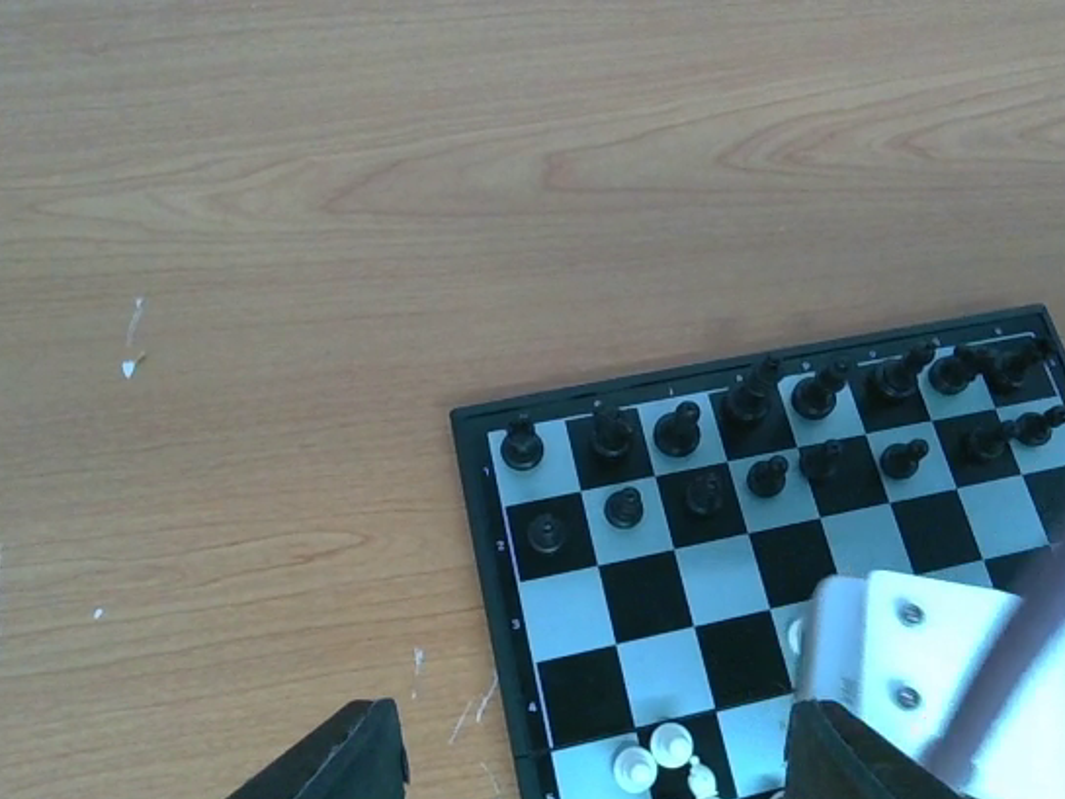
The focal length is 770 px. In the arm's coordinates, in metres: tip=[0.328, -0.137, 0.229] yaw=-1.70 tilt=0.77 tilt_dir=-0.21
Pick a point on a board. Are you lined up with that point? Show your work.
Board: at (630, 630)
Going straight down, the gripper lands at: (552, 741)
Offset right in the image ≈ 0.030 m
Offset up in the image ≈ 0.041 m
Image right, in the arm's axes = (cos(yaw), sin(yaw)) = (cos(-1.70), sin(-1.70)) = (-0.129, -0.992)
Image up, in the arm's axes = (-sin(yaw), cos(yaw)) = (0.992, -0.129)
Move = offset right * image right + offset up * image up = 0.030 * (-0.129, -0.992) + 0.041 * (0.992, -0.129) = (0.037, -0.035) m
Target = tip + move = (0.328, -0.137) + (0.037, -0.035) = (0.365, -0.172) m
Length of the move = sqrt(0.037^2 + (-0.035)^2) = 0.051 m
Lined up (within 0.02 m)? 0.051 >= 0.02, so no
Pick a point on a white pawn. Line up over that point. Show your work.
White pawn: at (669, 741)
Going straight down, the gripper lands at: (552, 741)
Offset right in the image ≈ 0.043 m
Offset up in the image ≈ 0.001 m
Image right, in the arm's axes = (cos(yaw), sin(yaw)) = (cos(-1.70), sin(-1.70)) = (-0.129, -0.992)
Image up, in the arm's axes = (-sin(yaw), cos(yaw)) = (0.992, -0.129)
Move = offset right * image right + offset up * image up = 0.043 * (-0.129, -0.992) + 0.001 * (0.992, -0.129) = (-0.005, -0.043) m
Target = tip + move = (0.328, -0.137) + (-0.005, -0.043) = (0.323, -0.180) m
Length of the move = sqrt((-0.005)^2 + (-0.043)^2) = 0.043 m
Already lined up (within 0.02 m)? 0.043 >= 0.02, so no
